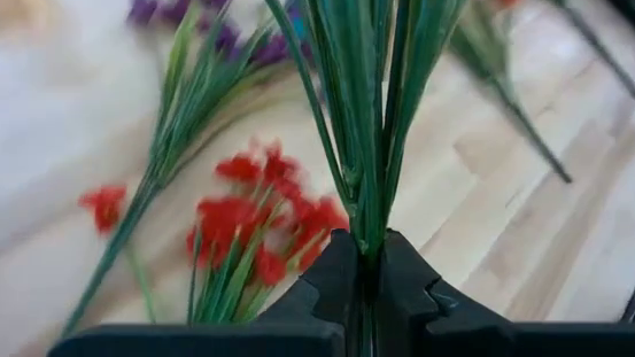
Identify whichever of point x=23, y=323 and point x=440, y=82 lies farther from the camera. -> point x=440, y=82
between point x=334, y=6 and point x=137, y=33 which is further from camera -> point x=137, y=33
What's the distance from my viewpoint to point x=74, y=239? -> 9.4 in
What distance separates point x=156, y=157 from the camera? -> 10.3 in
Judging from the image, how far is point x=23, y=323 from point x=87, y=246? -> 2.1 in
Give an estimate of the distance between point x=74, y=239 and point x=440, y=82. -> 13.6 in
